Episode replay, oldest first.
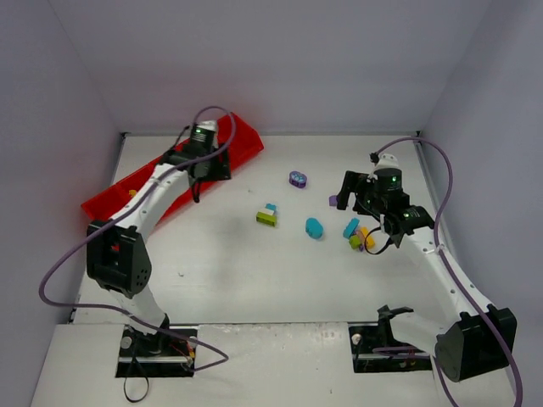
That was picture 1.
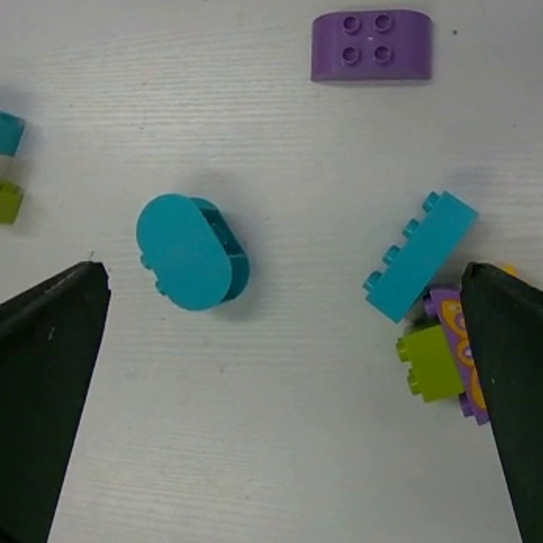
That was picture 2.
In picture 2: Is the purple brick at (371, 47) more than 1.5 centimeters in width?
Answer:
Yes.
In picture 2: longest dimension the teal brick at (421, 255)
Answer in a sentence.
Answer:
The estimated length of the teal brick at (421, 255) is 6.3 centimeters.
